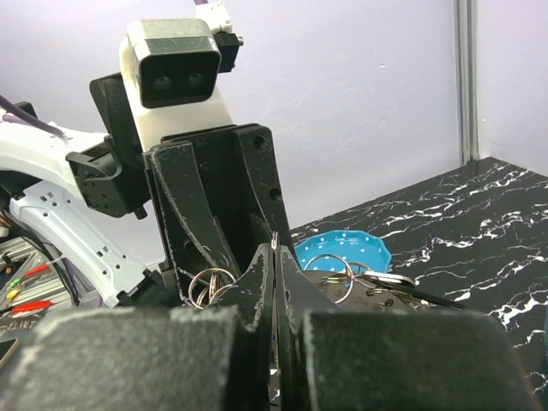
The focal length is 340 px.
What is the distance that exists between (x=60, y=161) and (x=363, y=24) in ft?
2.049

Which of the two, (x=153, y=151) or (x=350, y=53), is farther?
(x=350, y=53)

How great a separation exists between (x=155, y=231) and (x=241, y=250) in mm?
630

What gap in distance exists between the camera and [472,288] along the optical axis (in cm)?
48.9

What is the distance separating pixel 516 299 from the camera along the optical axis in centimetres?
45.2

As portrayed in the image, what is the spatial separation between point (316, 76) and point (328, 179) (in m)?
0.239

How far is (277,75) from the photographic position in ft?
2.290

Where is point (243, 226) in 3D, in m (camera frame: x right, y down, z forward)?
(-0.019, 0.014, 0.218)

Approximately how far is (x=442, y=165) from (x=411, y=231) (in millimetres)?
315

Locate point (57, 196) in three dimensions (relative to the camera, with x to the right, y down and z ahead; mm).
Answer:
(-296, -13, 459)

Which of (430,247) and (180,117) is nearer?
(180,117)

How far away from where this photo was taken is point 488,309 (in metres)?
0.451

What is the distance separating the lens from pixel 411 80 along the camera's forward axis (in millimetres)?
754

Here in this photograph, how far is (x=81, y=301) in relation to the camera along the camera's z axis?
760 mm

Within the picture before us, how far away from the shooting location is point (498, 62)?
0.686 meters

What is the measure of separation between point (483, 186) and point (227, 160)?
69.2 centimetres

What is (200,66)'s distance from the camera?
6.87 inches

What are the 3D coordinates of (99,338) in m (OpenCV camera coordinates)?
(-0.017, 0.013, 0.032)

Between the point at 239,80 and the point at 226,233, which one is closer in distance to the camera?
the point at 226,233

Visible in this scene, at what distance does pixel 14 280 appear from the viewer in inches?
38.47

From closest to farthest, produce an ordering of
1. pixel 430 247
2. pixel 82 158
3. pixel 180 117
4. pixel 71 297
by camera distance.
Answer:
pixel 180 117 → pixel 82 158 → pixel 430 247 → pixel 71 297

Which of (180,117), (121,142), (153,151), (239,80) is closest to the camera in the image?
(153,151)

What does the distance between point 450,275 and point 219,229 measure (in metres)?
0.471
